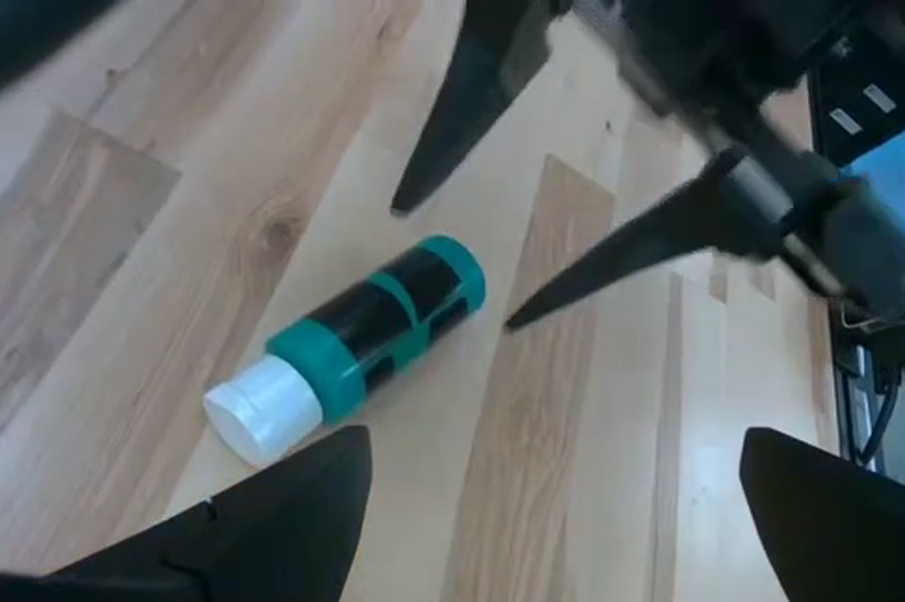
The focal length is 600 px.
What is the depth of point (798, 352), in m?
0.371
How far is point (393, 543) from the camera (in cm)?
20.0
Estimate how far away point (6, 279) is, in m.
0.170
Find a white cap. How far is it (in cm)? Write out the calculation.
Position in the image: (261, 407)
Edge pixels: (224, 441), (302, 378)
Apparent span = √((302 − 224)² + (441 − 378)²) = 100 px
Actual span ≈ 3.0 cm
Depth = focal length × actual span / apparent span = 600 × 3.0 / 100 = 18.0 cm
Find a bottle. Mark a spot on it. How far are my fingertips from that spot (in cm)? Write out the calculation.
Where the fingertips would meet: at (570, 445), depth ≈ 11.0 cm
Bottle: at (348, 346), depth ≈ 18.4 cm
Forward = object depth − fingertip depth = 18.4 − 11.0 = 7.4 cm
Right of the fingertips ≈ -6.1 cm
Down from the fingertips ≈ -1.7 cm
Distance = √(forward² + right² + down²) = √(7.4² + (-6.1)² + (-1.7)²) = 9.7 cm
